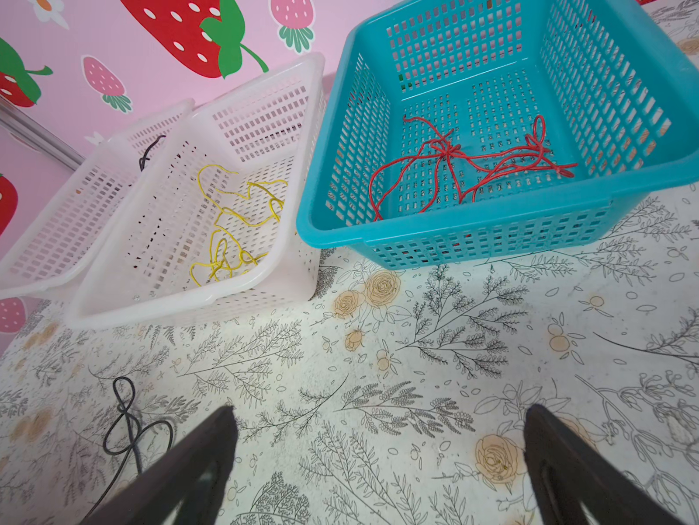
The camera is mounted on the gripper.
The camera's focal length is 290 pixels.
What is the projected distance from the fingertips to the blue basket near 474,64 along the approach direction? Looks like 0.405 m.
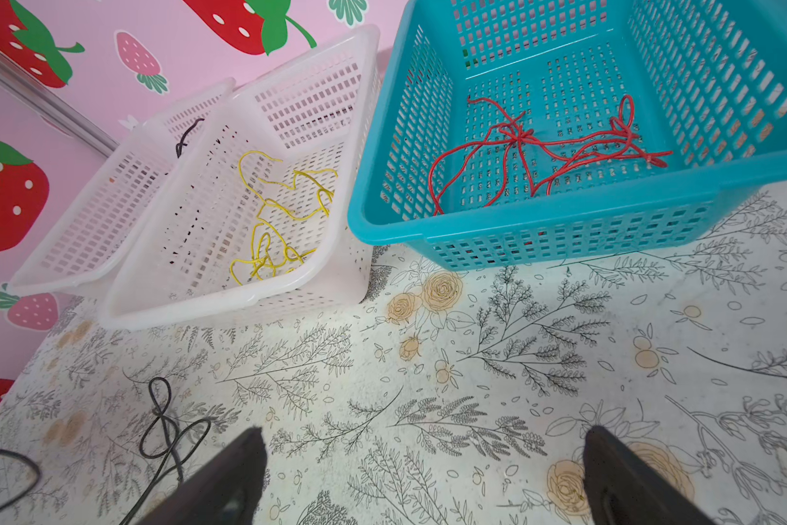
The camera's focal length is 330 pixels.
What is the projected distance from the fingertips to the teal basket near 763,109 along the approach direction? Looks like 0.129 m.
